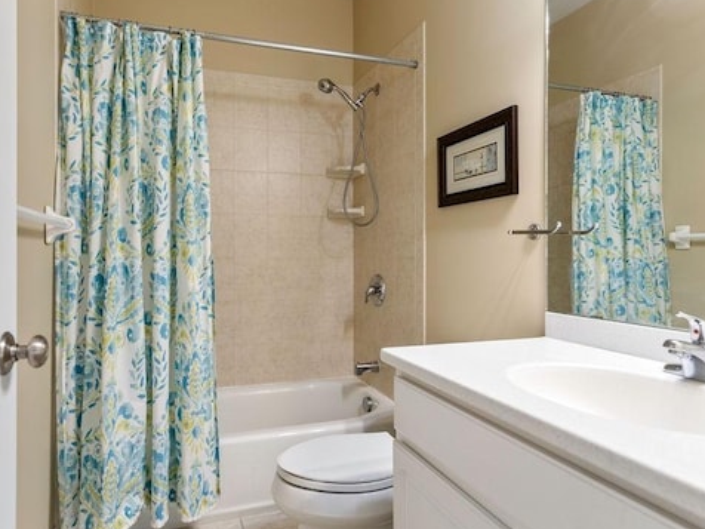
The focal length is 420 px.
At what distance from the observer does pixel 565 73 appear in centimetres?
122

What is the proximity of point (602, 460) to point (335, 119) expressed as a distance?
2276mm

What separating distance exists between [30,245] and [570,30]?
5.28ft

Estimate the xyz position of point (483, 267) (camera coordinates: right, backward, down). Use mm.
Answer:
(443, -1500, 10)

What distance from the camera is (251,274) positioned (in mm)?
2286

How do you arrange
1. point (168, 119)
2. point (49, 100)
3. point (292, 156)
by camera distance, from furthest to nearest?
point (292, 156) > point (168, 119) > point (49, 100)

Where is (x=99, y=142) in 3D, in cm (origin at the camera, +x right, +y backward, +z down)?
(-90, -139, -43)

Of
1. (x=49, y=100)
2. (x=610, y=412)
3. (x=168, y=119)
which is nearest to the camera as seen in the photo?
(x=610, y=412)

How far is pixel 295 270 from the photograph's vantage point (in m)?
2.39

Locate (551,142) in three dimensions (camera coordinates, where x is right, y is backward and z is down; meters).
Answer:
(0.56, -1.25, -0.35)

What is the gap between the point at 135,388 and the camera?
4.62ft

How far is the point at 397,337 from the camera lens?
2.03 m

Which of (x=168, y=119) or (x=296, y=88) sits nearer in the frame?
(x=168, y=119)

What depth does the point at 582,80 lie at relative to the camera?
118cm

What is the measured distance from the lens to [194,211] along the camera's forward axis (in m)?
1.52

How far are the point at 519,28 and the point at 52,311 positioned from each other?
69.7 inches

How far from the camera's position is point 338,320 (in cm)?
250

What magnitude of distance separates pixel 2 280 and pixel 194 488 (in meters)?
1.21

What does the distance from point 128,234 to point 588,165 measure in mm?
1462

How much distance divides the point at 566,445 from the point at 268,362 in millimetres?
1927

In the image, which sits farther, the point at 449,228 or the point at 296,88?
the point at 296,88

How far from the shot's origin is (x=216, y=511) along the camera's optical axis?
165cm

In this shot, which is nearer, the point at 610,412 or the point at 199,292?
the point at 610,412
